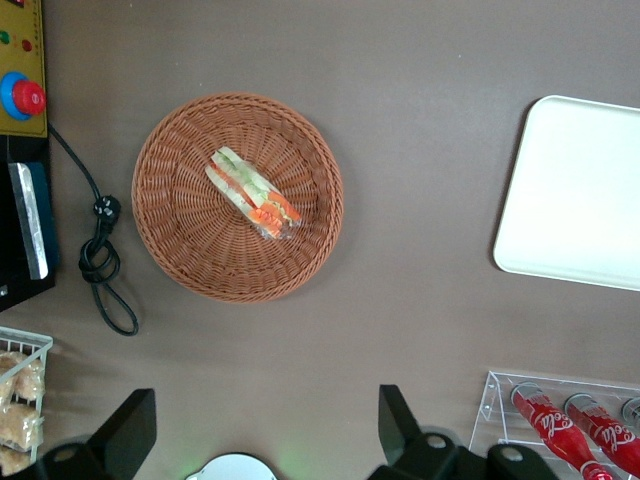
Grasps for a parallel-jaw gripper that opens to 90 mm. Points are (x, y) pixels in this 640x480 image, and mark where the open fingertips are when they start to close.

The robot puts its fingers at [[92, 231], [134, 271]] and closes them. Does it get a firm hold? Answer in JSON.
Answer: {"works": true}

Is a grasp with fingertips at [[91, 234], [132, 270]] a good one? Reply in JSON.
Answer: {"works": true}

